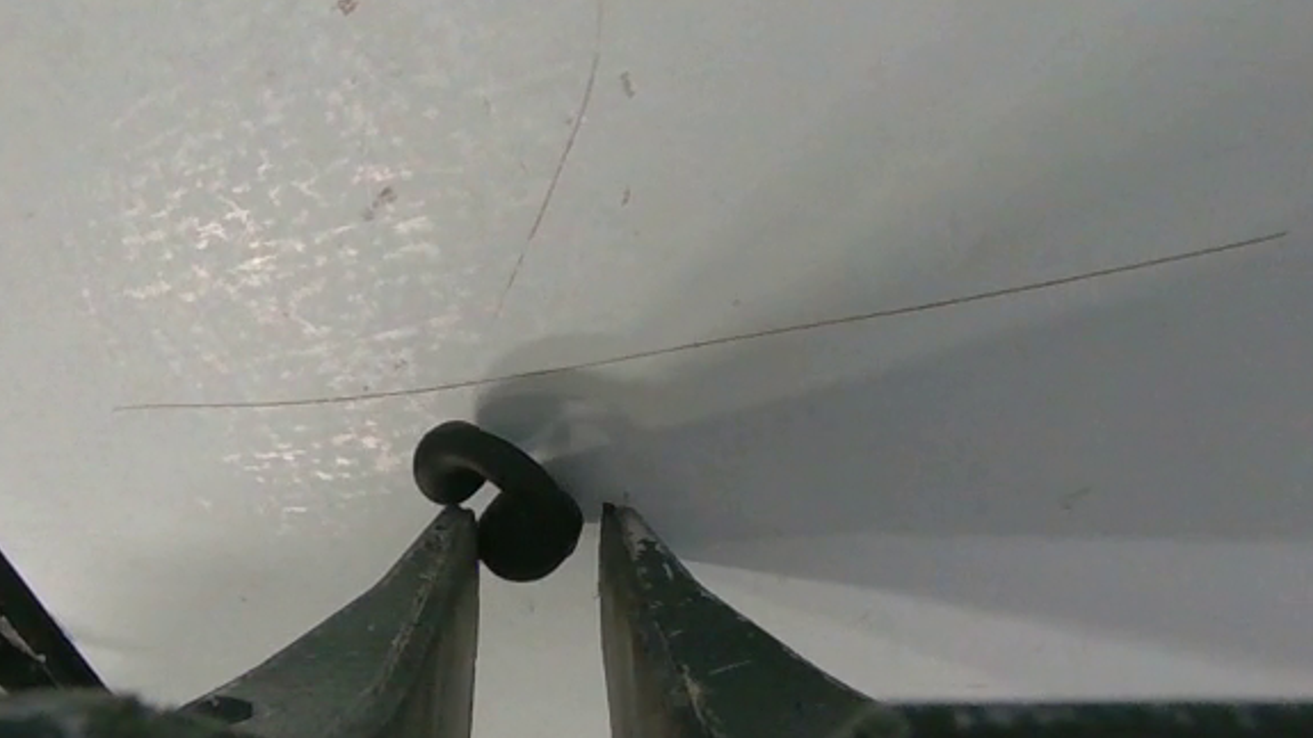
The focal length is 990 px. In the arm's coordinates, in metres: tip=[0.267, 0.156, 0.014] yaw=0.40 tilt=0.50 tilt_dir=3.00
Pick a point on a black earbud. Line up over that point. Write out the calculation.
Black earbud: at (464, 455)
Going straight down, the gripper lands at: (539, 526)
Error right in the image ≈ -0.012 m
Error up in the image ≈ 0.010 m
Image right, in the arm's axes = (cos(yaw), sin(yaw)) = (cos(0.40), sin(0.40)) = (0.921, 0.389)
Image up, in the arm's axes = (-sin(yaw), cos(yaw)) = (-0.389, 0.921)
Move = error right * image right + error up * image up = -0.012 * (0.921, 0.389) + 0.010 * (-0.389, 0.921) = (-0.015, 0.005) m
Goal = tip + move = (0.267, 0.156) + (-0.015, 0.005) = (0.252, 0.161) m
Distance to move = sqrt((-0.015)^2 + 0.005^2) = 0.016 m
Lined up before the move (within 0.02 m)? 0.016 < 0.02, so yes
